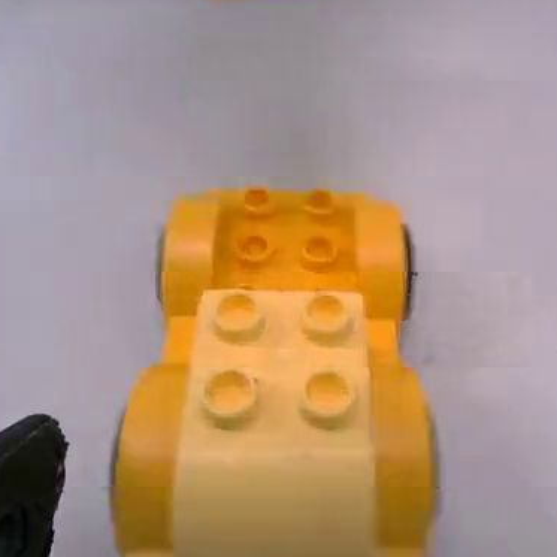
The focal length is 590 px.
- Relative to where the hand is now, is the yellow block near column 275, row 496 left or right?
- Left
